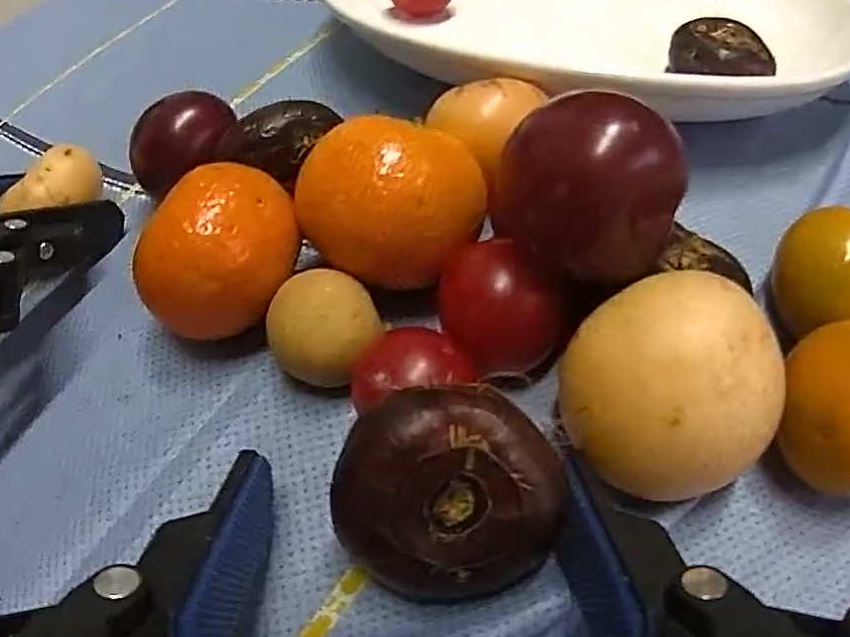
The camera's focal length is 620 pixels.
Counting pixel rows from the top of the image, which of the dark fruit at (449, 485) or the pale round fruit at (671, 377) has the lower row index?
The pale round fruit.
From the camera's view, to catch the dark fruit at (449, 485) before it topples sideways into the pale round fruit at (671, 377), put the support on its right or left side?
Right.
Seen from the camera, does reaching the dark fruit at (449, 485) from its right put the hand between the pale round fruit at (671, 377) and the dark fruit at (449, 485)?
Yes.
